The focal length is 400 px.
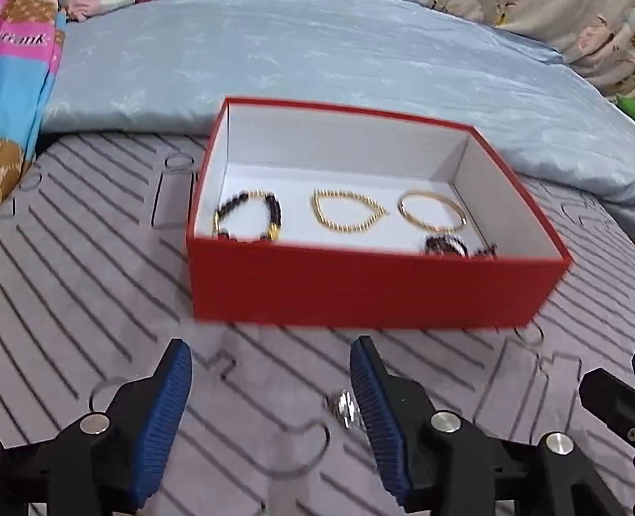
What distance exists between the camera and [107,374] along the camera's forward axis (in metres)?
0.184

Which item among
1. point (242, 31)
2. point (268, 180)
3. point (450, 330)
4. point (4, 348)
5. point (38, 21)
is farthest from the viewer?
point (242, 31)

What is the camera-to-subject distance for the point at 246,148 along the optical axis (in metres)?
0.339

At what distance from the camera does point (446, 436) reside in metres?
0.074

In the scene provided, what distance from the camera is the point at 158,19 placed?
2.014ft

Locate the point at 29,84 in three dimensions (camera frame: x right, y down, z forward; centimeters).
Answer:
(-30.7, -18.8, 32.0)

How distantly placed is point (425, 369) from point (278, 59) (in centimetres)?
43.3

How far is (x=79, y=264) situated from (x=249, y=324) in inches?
4.81

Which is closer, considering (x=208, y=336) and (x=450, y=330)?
(x=208, y=336)

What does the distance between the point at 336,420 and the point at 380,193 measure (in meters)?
0.211

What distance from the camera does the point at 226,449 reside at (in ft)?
0.563

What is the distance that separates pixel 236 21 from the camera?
24.79 inches

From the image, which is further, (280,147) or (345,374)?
(280,147)

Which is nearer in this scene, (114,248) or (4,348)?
(4,348)

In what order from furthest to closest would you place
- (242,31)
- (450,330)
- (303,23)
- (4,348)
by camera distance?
1. (303,23)
2. (242,31)
3. (450,330)
4. (4,348)

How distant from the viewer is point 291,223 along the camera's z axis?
297 mm

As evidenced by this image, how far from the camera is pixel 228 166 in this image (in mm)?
344

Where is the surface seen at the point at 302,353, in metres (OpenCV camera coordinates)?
(-0.008, 0.053, 0.218)

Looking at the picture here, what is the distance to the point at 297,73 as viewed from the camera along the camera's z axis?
45.1cm

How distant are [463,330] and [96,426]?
0.745 feet

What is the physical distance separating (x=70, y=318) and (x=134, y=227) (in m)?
0.089

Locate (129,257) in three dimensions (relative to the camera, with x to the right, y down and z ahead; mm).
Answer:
(-124, 0, 246)

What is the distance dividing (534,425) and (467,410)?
49 millimetres
